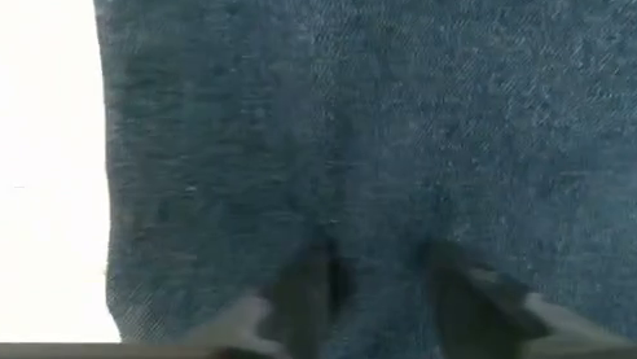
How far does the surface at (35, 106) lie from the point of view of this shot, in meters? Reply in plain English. The camera is separated from the surface at (35, 106) by 0.175 meters.
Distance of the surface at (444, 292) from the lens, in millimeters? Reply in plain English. The surface at (444, 292) is at a depth of 88 millimeters.
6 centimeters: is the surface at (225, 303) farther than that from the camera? yes
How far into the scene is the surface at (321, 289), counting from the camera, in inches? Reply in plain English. The z-distance from the camera to the surface at (321, 289) is 3.5 inches.
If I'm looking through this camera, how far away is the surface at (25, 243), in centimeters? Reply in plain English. The range from the camera to the surface at (25, 243) is 19.5 centimeters.
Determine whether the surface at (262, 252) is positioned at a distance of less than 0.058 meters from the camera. no
